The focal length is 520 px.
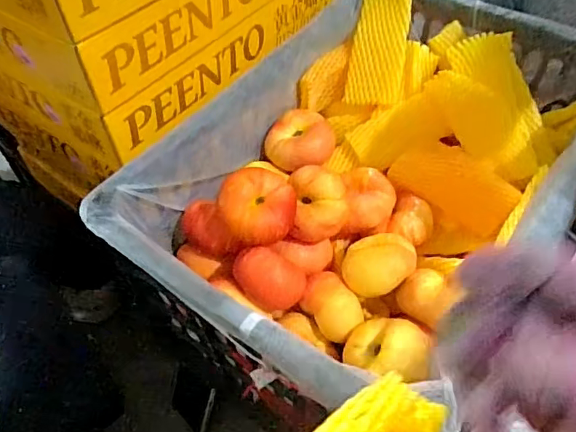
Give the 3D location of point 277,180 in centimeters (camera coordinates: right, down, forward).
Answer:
(-1.0, -3.4, 50.3)

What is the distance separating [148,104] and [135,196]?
101 mm

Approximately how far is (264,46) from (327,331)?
347mm

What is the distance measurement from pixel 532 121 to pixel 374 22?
0.706 ft

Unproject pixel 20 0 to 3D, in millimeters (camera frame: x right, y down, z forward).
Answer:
(-219, -177, 423)

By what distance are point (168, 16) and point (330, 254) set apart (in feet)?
0.945

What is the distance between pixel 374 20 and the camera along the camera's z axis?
0.620 m

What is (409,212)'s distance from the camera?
561mm

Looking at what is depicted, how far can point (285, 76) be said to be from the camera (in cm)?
58.3

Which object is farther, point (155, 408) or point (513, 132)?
point (155, 408)

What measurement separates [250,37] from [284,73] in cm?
6.5

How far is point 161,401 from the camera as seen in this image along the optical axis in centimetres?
80.1

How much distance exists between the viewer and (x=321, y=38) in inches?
23.93

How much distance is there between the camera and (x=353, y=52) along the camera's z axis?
2.058 ft

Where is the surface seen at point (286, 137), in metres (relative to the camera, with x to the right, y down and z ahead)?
(-0.002, -0.088, 0.583)

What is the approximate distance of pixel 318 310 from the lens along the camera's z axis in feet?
1.631

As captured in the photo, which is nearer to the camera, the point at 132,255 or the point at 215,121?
the point at 132,255

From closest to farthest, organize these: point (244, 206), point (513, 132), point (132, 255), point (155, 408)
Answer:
point (132, 255), point (244, 206), point (513, 132), point (155, 408)

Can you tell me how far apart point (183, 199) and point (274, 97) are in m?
0.158

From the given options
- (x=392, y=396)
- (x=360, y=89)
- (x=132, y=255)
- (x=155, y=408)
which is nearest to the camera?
(x=392, y=396)

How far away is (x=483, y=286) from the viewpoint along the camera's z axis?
18.7 cm

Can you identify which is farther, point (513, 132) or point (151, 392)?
point (151, 392)

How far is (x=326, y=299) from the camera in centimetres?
49.7
